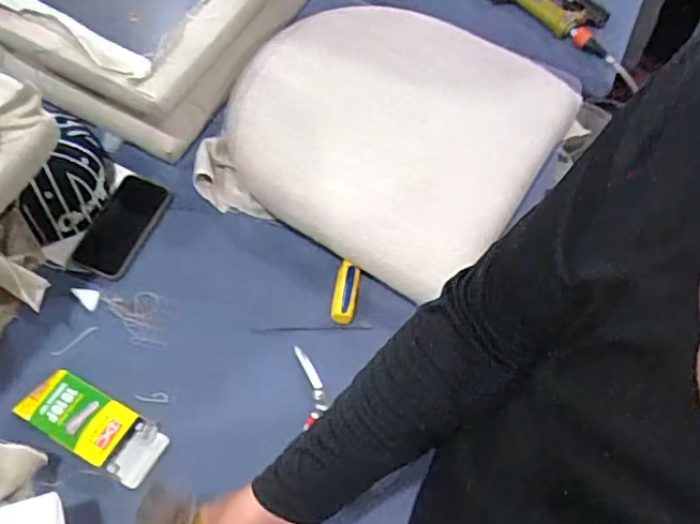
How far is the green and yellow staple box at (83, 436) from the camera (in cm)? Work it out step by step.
Edges: (35, 388), (153, 467)
Physical size parallel to the image plane ≈ 17.4 cm
Size in pixels = √((153 - 35)² + (467 - 388)²) = 142 px
Focal length ≈ 630 px
Distance from the camera = focal length · physical size / size in pixels = 630 · 17.4 / 142 = 77.2 cm
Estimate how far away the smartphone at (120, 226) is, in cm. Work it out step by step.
Edges: (151, 181), (89, 272)
Physical size parallel to the image plane ≈ 15.6 cm
Size in pixels = √((151 - 89)² + (272 - 181)²) = 110 px
Distance from the camera = focal length · physical size / size in pixels = 630 · 15.6 / 110 = 89.3 cm
